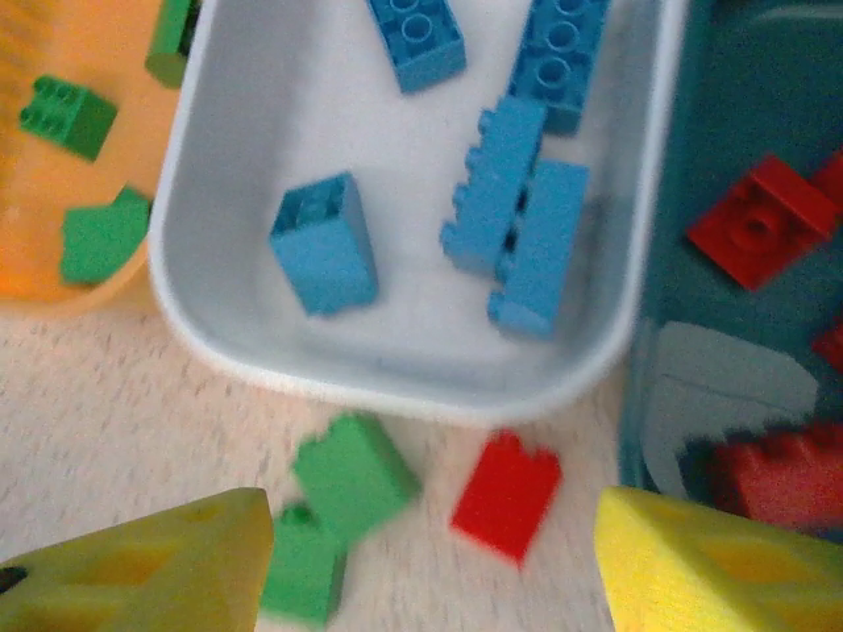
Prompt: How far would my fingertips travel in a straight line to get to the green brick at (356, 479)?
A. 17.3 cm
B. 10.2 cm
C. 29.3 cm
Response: B. 10.2 cm

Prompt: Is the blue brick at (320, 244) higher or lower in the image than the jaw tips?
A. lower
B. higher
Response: B. higher

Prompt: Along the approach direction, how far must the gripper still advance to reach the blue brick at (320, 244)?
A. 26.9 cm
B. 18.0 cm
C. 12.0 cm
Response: C. 12.0 cm

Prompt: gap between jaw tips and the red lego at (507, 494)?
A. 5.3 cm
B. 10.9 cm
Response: B. 10.9 cm

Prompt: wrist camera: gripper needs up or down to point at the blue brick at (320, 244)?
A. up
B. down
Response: A. up

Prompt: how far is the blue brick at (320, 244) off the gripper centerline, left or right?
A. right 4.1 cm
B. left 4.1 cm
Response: B. left 4.1 cm

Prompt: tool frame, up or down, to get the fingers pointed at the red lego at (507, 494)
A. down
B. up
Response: A. down

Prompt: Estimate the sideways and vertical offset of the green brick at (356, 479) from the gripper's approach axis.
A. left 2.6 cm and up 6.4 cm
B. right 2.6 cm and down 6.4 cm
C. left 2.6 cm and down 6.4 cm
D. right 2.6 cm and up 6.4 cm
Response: C. left 2.6 cm and down 6.4 cm

